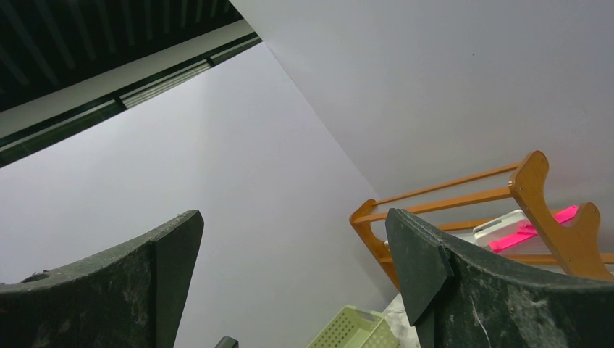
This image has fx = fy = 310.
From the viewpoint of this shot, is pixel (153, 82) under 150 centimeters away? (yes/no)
no
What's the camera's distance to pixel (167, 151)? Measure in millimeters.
Maybe 872 millimeters.
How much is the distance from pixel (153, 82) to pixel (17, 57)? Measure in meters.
That's roughly 0.862 meters.
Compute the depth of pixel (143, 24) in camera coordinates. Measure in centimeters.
Depth: 239.2 centimeters.
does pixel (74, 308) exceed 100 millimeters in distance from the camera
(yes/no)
no
